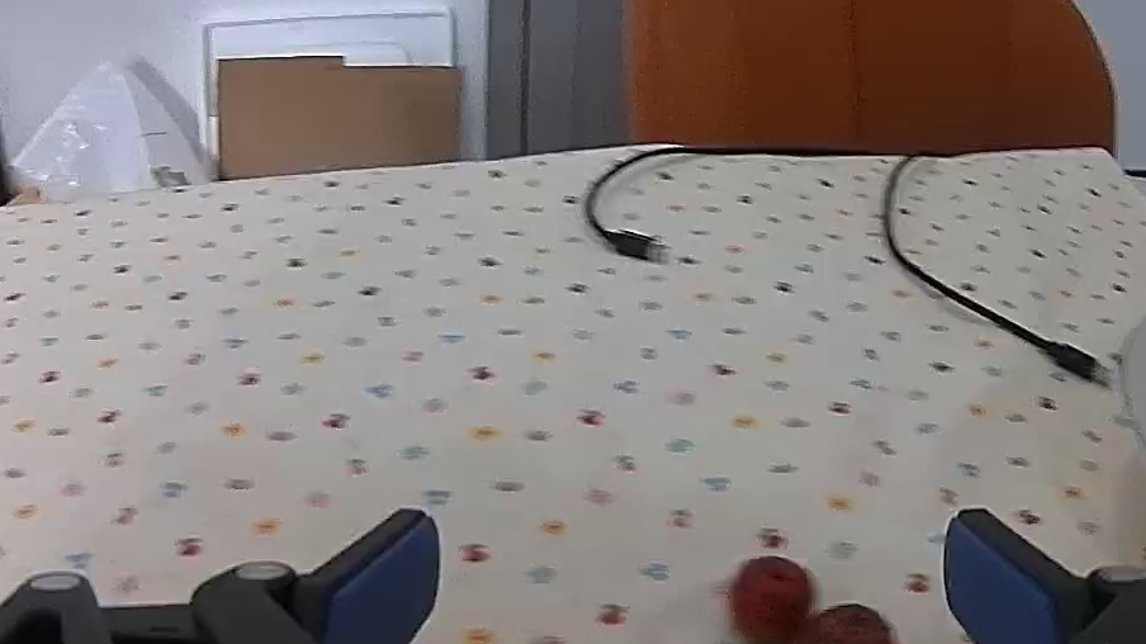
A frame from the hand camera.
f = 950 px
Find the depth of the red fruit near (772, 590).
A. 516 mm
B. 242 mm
B. 242 mm
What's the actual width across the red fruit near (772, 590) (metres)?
0.022 m
